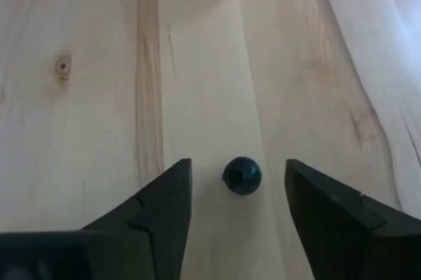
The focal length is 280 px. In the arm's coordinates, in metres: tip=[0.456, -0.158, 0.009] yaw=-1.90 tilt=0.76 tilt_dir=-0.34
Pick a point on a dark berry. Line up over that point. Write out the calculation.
Dark berry: at (241, 176)
Going straight down, the gripper lands at: (244, 175)
Error right in the picture ≈ -0.001 m
Error up in the picture ≈ -0.001 m
Picture right, in the arm's axes = (cos(yaw), sin(yaw)) = (cos(-1.90), sin(-1.90)) = (-0.323, -0.946)
Picture up, in the arm's axes = (-sin(yaw), cos(yaw)) = (0.946, -0.323)
Move = error right × picture right + error up × picture up = -0.001 × (-0.323, -0.946) + (-0.001) × (0.946, -0.323) = (-0.001, 0.001) m
Goal = tip + move = (0.456, -0.158) + (-0.001, 0.001) = (0.455, -0.157) m
Distance to move = √((-0.001)² + 0.001²) = 0.001 m
Lined up before the move (within 0.02 m)? 0.001 < 0.02, so yes
